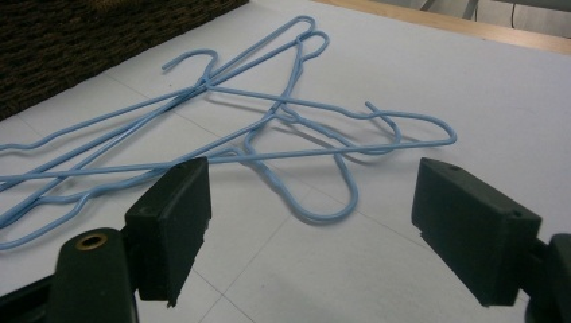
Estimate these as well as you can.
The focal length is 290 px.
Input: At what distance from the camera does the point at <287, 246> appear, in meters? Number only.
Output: 0.181
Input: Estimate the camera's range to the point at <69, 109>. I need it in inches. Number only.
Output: 11.4
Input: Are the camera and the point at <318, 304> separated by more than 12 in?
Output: no
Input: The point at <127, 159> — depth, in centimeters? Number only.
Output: 24.0
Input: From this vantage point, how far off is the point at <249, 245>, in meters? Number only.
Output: 0.183
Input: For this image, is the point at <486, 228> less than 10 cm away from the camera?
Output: yes
